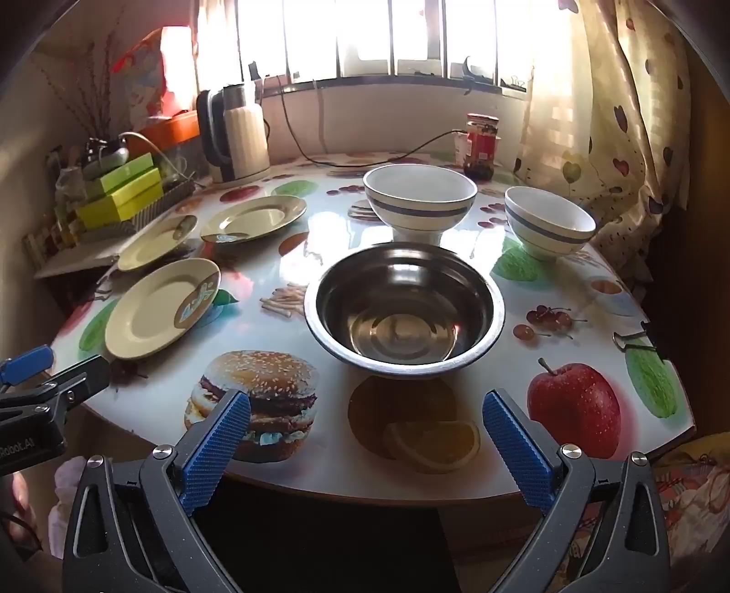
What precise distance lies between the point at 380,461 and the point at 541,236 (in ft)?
0.794

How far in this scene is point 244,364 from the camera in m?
0.188

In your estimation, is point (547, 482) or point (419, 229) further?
point (419, 229)

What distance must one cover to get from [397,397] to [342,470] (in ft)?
0.184

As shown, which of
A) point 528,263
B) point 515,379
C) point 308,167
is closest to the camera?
point 515,379

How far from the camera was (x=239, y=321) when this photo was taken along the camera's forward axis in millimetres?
221

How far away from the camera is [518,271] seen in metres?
0.255

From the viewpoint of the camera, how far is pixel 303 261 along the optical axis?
0.281 m

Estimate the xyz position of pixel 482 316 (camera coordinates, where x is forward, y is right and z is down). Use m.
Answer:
(0.176, 0.079, 0.005)

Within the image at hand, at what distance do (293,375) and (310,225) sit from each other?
8.69 inches

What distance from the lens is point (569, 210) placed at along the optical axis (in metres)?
0.258

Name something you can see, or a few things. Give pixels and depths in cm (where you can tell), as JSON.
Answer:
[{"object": "smaller banded bowl", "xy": [550, 224], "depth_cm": 21.1}, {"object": "red jar", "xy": [482, 146], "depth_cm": 44.4}, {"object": "large white blue-banded bowl", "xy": [420, 196]}, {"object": "steel bowl", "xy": [405, 310], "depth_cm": 21.5}]

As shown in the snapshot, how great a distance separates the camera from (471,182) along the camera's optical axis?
0.250m

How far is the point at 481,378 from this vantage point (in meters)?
0.170

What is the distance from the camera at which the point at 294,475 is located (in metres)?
0.131

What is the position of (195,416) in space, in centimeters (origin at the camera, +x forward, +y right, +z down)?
(15.5, -11.4, 7.2)

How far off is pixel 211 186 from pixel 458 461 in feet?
2.358

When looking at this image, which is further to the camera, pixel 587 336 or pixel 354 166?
pixel 354 166
